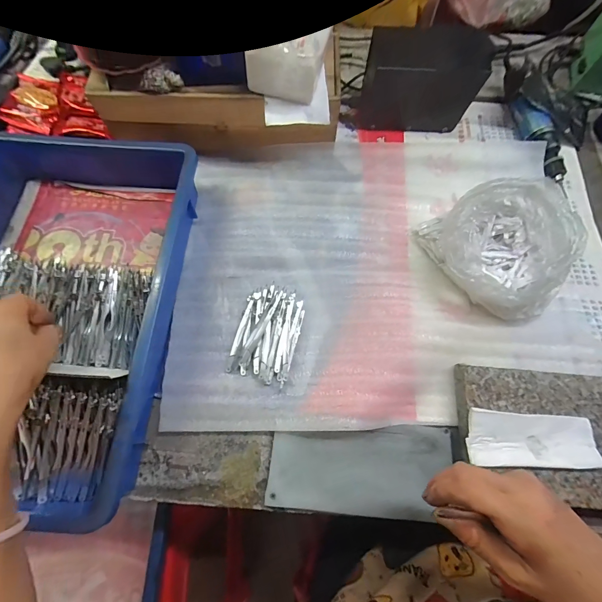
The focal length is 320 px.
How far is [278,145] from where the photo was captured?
1.607ft

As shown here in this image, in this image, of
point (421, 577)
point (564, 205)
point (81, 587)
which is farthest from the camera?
point (81, 587)

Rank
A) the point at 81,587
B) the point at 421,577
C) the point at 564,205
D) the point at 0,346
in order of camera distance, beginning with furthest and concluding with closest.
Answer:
the point at 81,587, the point at 564,205, the point at 421,577, the point at 0,346

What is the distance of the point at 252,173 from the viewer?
1.617 ft

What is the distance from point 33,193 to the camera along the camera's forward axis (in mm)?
473

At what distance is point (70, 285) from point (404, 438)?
16.04 inches

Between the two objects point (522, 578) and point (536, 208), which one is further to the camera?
point (536, 208)

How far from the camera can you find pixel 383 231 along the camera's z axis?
45.8 cm

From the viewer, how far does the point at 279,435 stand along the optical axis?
1.161ft

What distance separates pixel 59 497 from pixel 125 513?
22.5cm

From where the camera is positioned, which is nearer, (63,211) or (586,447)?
(586,447)

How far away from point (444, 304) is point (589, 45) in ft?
1.869

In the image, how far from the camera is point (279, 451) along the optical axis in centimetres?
34.9

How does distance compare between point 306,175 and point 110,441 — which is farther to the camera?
point 306,175

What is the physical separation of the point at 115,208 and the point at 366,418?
45.2 cm

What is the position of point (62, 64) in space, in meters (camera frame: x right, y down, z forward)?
(-0.390, -0.387, 0.519)

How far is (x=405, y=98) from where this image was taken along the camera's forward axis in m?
0.507

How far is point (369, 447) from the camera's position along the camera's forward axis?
352 millimetres

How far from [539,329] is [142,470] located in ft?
1.647

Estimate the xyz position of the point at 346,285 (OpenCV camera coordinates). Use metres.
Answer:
(0.059, -0.020, 0.418)

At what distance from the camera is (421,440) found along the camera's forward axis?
14.00 inches

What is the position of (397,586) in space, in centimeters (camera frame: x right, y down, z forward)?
(9.5, 28.2, 31.3)

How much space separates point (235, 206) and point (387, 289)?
0.823 ft
